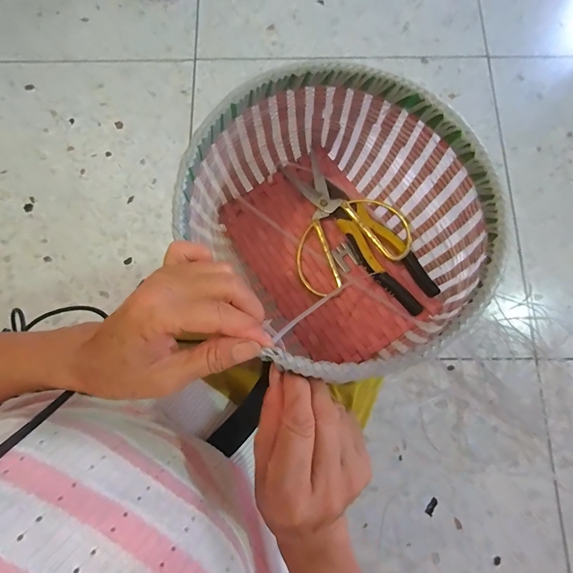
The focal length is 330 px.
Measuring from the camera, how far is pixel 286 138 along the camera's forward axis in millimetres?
385

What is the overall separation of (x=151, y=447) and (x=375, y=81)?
319 millimetres

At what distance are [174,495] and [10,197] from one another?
1057 mm

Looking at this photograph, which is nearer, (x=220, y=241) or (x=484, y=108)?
(x=220, y=241)

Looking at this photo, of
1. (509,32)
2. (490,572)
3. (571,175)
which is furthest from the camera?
(509,32)

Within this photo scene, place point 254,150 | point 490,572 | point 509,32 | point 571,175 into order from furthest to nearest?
point 509,32
point 571,175
point 490,572
point 254,150

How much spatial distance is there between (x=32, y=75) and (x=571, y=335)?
169.4 centimetres

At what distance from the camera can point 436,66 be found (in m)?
0.988

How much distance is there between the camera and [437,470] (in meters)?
0.756

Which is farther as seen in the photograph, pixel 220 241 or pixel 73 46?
pixel 73 46

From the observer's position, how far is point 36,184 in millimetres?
912

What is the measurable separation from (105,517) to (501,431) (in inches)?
34.35

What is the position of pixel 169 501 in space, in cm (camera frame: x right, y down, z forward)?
(-7.3, 13.5, 20.5)

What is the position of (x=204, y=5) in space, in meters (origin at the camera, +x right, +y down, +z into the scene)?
(-0.253, -0.867, 1.010)

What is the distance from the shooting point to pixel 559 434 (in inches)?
30.54

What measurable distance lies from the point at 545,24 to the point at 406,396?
1.199 meters

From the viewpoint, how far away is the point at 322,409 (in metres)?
0.211

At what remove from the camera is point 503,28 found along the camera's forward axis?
3.273 ft

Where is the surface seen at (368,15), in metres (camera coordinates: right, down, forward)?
(0.256, -0.847, 1.021)

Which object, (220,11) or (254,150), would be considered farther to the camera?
(220,11)

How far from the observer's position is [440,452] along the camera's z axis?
2.500ft

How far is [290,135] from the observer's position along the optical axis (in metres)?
0.375

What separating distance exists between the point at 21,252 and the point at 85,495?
943mm
